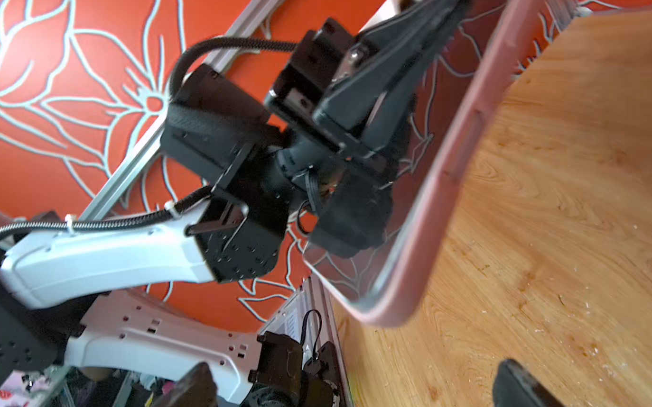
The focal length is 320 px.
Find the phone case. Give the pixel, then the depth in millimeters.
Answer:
(462, 149), 82 millimeters

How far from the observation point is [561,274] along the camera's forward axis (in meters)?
0.34

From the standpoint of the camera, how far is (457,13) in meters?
0.13

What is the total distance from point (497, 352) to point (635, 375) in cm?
12.0

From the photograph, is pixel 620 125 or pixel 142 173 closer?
pixel 620 125

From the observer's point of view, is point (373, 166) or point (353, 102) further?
point (373, 166)

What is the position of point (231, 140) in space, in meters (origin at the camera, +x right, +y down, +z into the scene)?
(-0.066, -0.042, 0.232)

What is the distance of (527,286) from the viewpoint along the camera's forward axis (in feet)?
1.18

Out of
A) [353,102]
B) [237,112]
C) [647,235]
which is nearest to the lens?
[353,102]

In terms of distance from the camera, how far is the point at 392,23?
0.16 metres

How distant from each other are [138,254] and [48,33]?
0.46 meters

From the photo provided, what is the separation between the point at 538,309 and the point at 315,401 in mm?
310

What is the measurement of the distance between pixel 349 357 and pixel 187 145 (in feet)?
1.34

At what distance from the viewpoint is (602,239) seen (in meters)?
0.32

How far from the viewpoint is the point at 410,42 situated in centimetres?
13.9

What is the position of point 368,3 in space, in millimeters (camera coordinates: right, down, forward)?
(80, -344, 569)

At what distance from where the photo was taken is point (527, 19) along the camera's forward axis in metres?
0.09

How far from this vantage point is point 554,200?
39.2 centimetres
